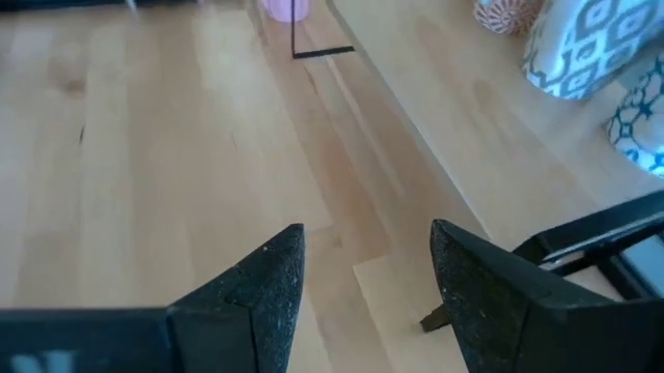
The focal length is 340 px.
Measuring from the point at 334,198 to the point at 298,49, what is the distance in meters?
0.271

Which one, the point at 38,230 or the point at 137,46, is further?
the point at 137,46

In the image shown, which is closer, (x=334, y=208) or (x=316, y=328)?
(x=316, y=328)

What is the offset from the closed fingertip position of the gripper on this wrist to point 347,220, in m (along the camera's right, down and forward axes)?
(0.006, 0.017, 0.243)

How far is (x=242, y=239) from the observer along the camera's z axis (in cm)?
33.0

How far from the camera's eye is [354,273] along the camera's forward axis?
1.052ft

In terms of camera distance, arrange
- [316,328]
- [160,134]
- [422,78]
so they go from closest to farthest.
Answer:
[422,78]
[316,328]
[160,134]

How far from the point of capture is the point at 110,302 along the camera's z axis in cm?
28.7

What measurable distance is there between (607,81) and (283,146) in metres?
0.305

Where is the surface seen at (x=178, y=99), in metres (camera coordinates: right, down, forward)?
(-0.195, -0.111, 0.431)

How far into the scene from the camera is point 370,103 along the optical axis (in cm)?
45.7

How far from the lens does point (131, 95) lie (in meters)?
0.429

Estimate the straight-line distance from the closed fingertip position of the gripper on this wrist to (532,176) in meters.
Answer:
0.158

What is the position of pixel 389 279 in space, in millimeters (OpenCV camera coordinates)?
(55, 88, 319)

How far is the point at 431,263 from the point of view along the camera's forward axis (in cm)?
33.2

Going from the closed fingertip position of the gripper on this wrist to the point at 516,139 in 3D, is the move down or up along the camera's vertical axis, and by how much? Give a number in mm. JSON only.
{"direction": "up", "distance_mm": 51}

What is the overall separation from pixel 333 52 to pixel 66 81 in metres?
0.362

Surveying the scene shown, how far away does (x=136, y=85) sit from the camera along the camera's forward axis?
1.442 ft

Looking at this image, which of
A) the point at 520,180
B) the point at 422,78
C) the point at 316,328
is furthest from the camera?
the point at 316,328

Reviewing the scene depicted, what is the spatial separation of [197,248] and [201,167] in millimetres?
97

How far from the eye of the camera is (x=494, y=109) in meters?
0.246

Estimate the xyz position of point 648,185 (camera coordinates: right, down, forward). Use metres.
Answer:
(0.206, 0.000, 0.217)

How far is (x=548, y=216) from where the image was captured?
196mm

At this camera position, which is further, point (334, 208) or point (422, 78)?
point (334, 208)

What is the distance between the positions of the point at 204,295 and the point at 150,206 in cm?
32.1

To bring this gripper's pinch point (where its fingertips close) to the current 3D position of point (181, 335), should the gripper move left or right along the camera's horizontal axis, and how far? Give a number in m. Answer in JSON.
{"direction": "left", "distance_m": 0.029}

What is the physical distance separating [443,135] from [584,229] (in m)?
0.100
